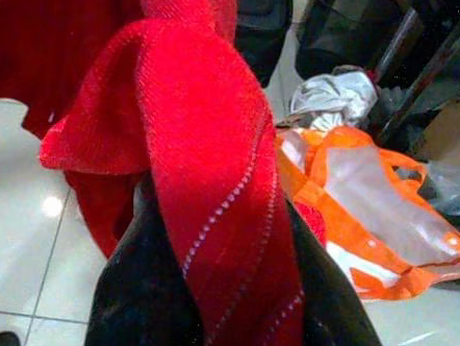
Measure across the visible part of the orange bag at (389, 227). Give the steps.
Actual span ≈ 31.1 cm
Edges: (321, 133), (431, 285)
Apparent span = sqrt((431 - 321)^2 + (285 - 133)^2) = 188 px
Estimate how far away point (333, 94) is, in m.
1.053
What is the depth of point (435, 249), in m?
0.733
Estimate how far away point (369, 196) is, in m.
0.811
